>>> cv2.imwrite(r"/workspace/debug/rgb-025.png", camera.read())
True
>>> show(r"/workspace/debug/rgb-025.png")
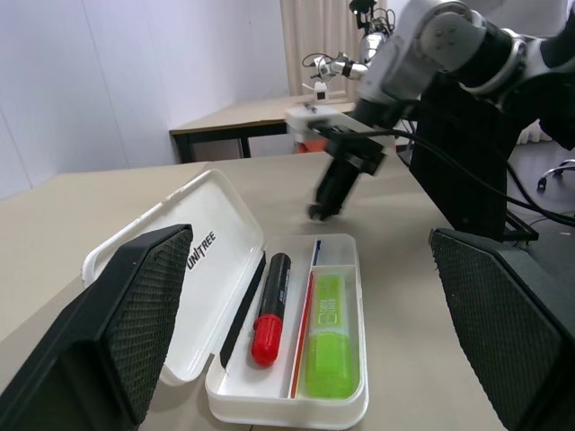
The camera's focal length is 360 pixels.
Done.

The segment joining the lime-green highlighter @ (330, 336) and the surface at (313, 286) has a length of 6 centimeters.
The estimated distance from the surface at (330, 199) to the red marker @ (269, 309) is 18 centimeters.
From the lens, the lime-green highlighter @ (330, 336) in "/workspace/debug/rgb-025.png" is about 22 centimeters away.
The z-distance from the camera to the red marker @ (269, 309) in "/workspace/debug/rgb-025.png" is 25 centimeters.
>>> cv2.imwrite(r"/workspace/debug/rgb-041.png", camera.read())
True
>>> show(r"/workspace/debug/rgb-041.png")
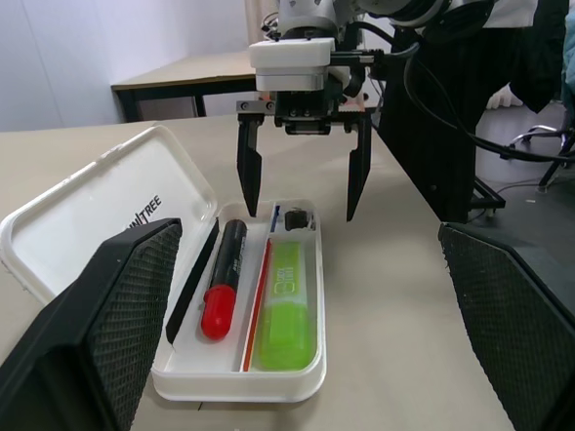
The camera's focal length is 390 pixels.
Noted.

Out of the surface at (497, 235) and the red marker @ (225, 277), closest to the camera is the surface at (497, 235).
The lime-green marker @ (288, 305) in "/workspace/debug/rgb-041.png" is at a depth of 22 centimeters.
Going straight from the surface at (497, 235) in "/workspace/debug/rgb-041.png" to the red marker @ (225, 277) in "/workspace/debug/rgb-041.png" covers 19 centimeters.
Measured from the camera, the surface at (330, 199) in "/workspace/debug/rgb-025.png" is 39 centimeters away.
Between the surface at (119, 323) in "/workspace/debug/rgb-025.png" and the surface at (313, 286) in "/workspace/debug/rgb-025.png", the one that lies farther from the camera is the surface at (313, 286) in "/workspace/debug/rgb-025.png".
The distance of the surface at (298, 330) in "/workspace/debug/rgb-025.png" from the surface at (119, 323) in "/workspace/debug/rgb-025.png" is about 20 centimeters.
